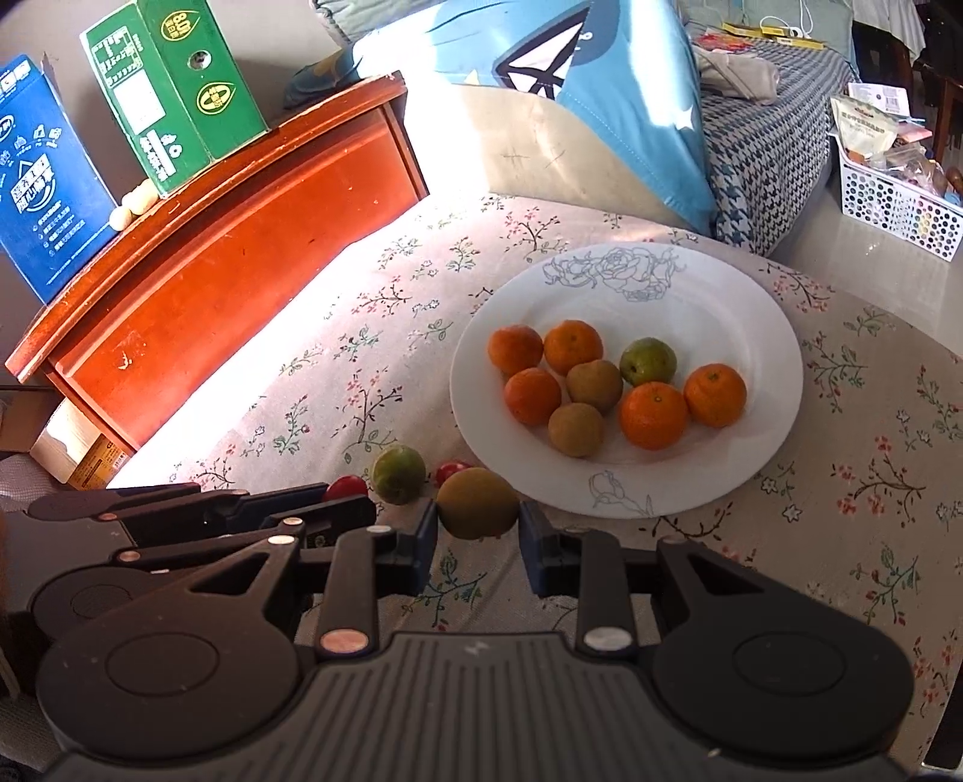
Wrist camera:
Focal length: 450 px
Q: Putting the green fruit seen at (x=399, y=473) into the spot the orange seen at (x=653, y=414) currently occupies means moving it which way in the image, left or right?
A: Right
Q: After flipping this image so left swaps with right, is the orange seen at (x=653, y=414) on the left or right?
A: Left
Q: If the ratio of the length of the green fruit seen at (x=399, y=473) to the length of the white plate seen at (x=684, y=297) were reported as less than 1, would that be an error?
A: No
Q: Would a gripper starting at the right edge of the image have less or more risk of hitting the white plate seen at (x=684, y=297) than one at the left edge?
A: More
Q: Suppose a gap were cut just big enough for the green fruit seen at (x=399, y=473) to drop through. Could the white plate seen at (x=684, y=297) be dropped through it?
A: No
